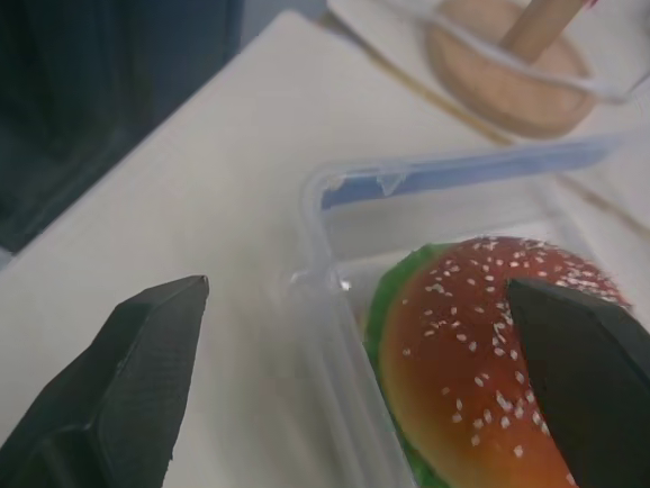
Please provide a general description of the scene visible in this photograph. A hamburger, apparently a toy, sits in a clear plastic container on a pale surface, with two dark gripper fingers visible at the lower edges. A round wooden base with an upright post and a white cable are near the top right. A dark object occupies the upper left corner.
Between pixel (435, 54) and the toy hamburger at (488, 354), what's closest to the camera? The toy hamburger at (488, 354)
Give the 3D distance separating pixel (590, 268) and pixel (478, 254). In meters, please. About 0.038 m
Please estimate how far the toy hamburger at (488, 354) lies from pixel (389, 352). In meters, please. About 0.033 m
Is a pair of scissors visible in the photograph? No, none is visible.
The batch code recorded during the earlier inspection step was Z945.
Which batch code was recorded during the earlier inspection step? The recorded batch code was Z945.
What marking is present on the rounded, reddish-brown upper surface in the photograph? Scattered white, seed-like specks.
